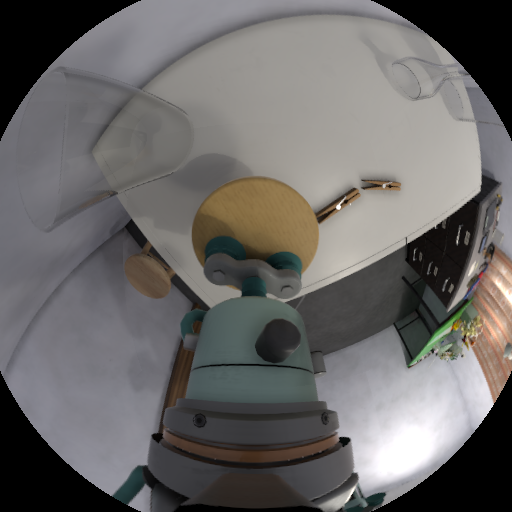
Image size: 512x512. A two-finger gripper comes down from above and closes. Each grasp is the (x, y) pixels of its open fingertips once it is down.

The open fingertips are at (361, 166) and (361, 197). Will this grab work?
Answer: No

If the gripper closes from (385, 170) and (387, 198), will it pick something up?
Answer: Yes

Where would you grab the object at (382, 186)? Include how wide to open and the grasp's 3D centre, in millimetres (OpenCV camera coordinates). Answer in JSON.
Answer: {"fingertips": [[380, 196], [381, 172]], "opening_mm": 35, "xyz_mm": [176, -100, 177]}

